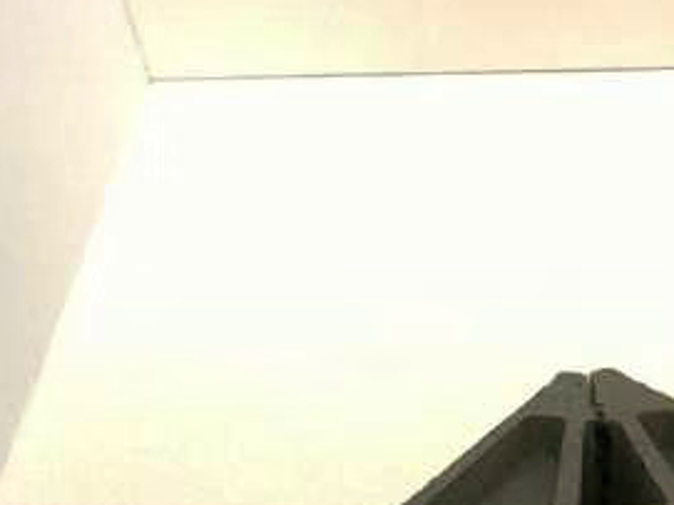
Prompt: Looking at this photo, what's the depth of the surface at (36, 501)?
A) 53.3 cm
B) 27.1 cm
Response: A)

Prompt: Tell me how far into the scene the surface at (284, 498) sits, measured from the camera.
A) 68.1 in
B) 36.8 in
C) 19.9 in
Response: C)

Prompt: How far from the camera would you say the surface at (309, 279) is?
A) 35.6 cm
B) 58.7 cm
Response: B)

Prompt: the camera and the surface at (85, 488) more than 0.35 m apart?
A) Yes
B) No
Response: A)

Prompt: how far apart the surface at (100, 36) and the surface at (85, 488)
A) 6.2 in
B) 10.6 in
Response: B)

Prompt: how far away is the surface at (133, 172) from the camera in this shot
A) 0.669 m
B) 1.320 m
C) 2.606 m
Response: A)

